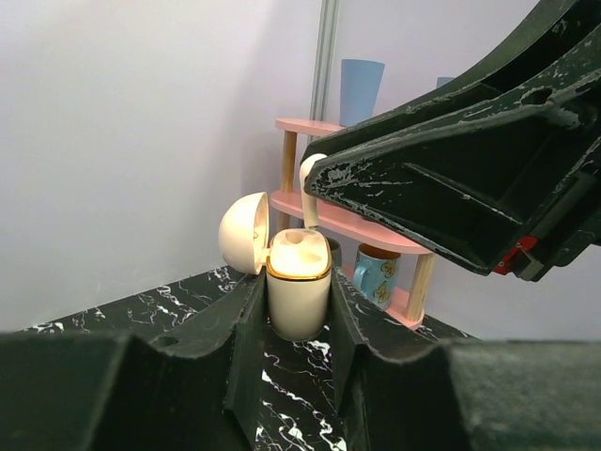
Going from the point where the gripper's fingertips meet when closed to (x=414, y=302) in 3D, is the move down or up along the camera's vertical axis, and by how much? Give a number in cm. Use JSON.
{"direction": "down", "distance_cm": 12.0}

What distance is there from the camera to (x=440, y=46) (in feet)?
2.39

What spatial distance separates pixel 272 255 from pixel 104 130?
60.3 centimetres

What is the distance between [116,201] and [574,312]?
0.86 metres

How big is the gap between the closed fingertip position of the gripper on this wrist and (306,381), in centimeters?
47.3

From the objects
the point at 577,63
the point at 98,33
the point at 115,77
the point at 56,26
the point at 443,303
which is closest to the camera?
the point at 577,63

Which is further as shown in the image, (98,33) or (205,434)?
(98,33)

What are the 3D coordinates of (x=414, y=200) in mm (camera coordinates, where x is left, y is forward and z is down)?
(-43, 141, -11)

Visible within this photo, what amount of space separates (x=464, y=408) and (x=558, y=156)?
0.13m

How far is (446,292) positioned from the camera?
32.16 inches

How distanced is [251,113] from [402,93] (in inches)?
13.25

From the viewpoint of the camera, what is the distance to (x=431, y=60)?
29.27 inches

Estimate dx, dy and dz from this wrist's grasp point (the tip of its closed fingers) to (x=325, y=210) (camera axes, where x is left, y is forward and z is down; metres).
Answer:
(-0.050, 0.608, -0.056)

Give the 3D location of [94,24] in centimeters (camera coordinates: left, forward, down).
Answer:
(31.5, 55.0, -31.0)

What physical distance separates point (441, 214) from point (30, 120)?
2.010ft

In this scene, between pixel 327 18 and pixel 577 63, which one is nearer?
pixel 577 63

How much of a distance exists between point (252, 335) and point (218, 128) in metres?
0.74

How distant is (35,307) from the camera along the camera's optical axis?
2.022 ft

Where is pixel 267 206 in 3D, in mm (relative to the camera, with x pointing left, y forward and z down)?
(14, 150, -9)

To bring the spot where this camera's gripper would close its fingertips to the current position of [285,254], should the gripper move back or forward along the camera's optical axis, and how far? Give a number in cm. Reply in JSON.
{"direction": "back", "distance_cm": 2.2}

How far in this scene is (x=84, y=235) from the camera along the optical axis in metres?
0.64

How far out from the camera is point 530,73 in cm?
14.1

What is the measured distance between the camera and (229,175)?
0.83 metres

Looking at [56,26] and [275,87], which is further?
[275,87]

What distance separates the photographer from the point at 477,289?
77.2cm

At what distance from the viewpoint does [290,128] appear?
736mm

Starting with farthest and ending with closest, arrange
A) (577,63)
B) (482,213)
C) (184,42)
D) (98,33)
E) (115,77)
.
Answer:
(184,42), (115,77), (98,33), (482,213), (577,63)
